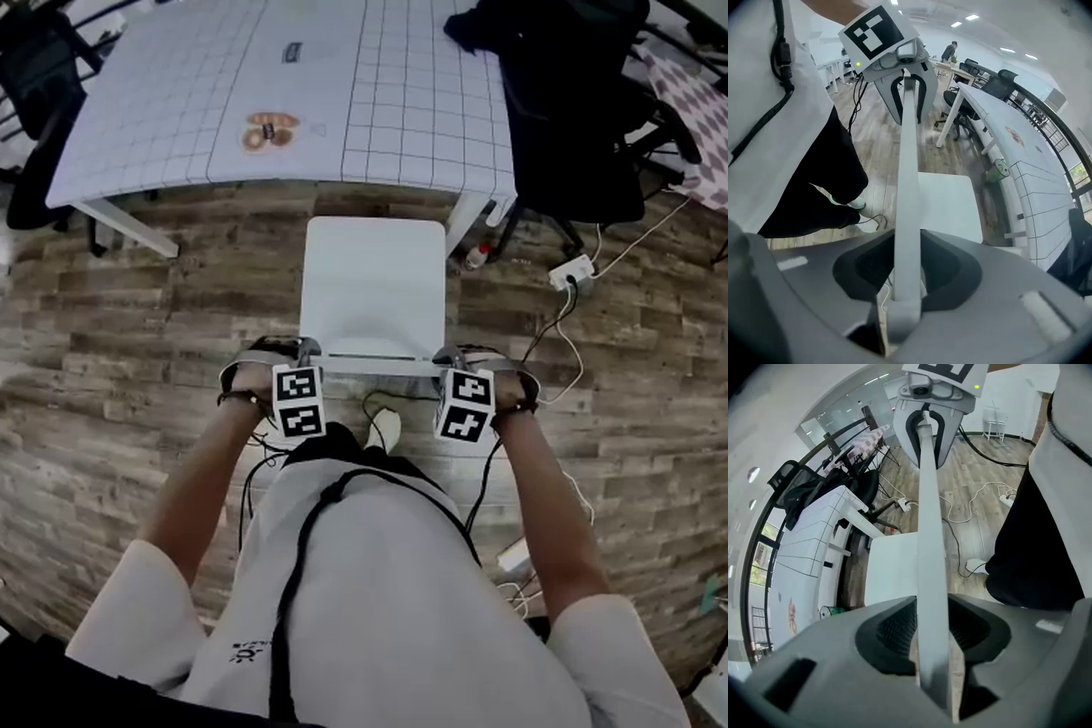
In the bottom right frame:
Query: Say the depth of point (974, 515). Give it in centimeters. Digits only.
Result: 92.9
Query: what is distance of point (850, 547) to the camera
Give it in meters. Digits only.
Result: 1.363
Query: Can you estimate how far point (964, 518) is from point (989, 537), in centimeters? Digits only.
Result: 30.5
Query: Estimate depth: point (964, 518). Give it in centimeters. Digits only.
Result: 95.7
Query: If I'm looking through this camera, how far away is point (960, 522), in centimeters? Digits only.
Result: 95.6
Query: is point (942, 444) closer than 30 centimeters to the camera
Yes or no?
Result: yes
